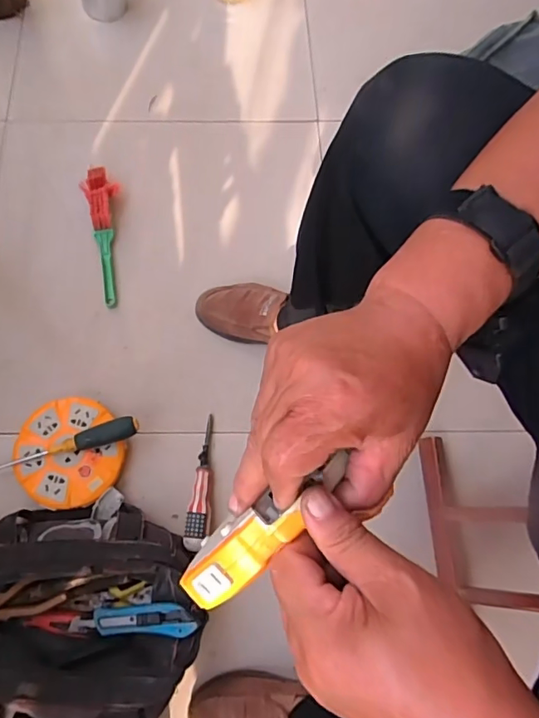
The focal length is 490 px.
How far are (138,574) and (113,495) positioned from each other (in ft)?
0.38

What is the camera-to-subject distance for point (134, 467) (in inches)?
27.05

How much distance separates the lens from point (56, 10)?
0.94 m

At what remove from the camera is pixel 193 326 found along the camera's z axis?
2.519 ft

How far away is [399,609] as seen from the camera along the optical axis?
9.03 inches

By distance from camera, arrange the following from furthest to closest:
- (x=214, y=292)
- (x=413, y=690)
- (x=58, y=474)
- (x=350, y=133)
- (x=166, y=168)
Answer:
1. (x=166, y=168)
2. (x=214, y=292)
3. (x=58, y=474)
4. (x=350, y=133)
5. (x=413, y=690)

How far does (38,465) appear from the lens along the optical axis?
0.66m

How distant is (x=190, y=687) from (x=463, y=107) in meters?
0.71

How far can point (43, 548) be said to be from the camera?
1.862 feet

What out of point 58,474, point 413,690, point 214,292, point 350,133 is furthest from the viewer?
point 214,292

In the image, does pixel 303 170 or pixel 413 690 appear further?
pixel 303 170

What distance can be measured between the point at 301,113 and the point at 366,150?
63.9 centimetres

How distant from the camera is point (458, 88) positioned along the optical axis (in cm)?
34.3

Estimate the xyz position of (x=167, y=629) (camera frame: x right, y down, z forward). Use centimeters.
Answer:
(-12.5, 31.9, 57.4)

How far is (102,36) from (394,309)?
1.01 m

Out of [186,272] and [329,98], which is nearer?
[186,272]

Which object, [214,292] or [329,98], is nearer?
[214,292]

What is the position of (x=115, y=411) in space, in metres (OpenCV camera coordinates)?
(-0.241, 0.079, 0.724)

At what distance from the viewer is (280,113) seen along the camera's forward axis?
3.023 feet

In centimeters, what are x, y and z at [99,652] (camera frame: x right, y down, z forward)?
(-22.3, 37.7, 61.4)

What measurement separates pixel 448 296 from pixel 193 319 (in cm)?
55.1

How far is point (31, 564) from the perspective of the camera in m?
0.56

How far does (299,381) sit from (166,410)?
0.52 meters
